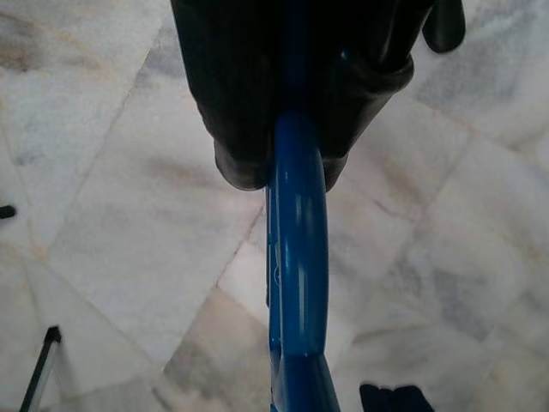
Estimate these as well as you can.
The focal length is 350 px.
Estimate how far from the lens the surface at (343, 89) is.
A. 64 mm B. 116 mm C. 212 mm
A. 64 mm

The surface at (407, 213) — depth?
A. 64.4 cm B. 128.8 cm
A. 64.4 cm

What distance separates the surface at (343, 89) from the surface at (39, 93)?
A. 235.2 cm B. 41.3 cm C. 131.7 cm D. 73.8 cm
D. 73.8 cm

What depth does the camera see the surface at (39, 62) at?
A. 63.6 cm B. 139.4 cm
A. 63.6 cm

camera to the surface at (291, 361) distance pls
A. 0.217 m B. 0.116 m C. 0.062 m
C. 0.062 m

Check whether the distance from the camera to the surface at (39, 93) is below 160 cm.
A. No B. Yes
B. Yes

